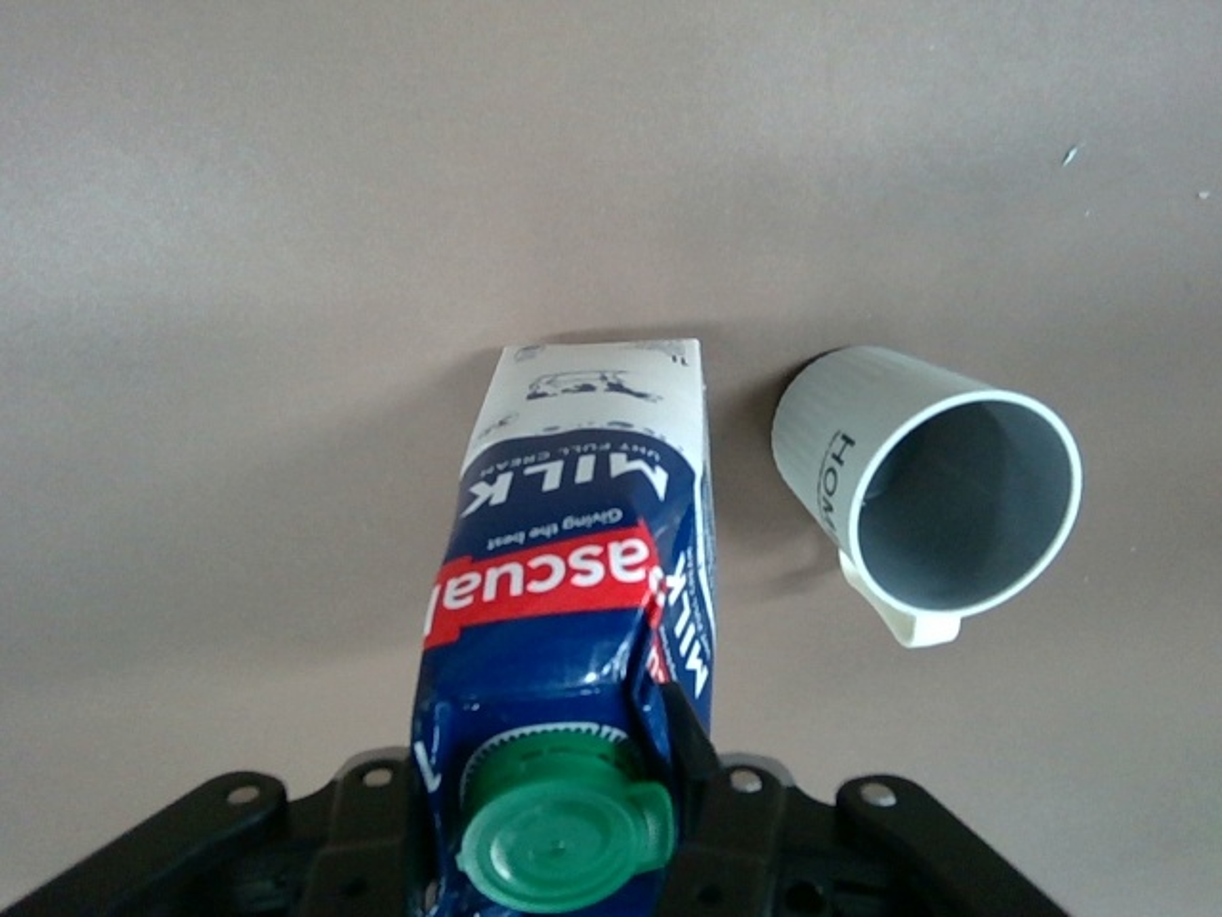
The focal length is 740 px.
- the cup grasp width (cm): 7.8
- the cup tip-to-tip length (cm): 11.6
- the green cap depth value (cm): 12.2
